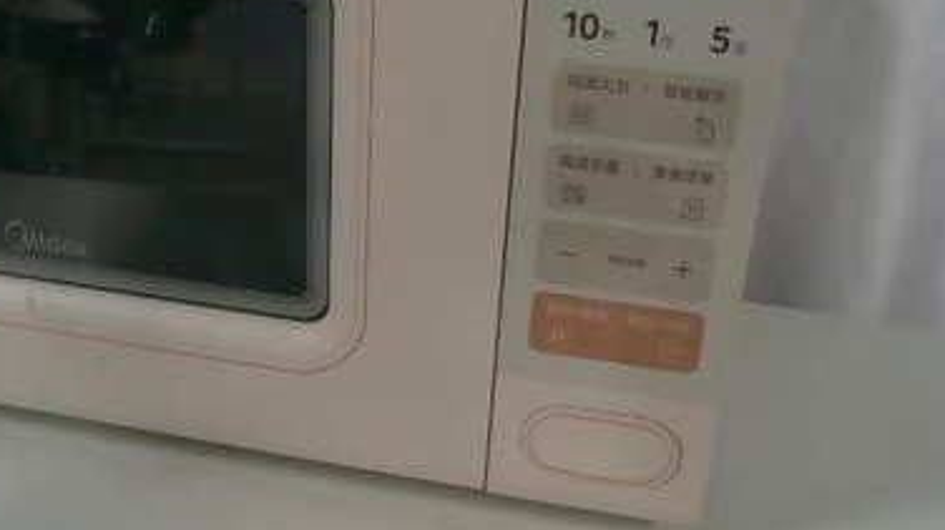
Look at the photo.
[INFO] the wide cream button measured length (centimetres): 5.8
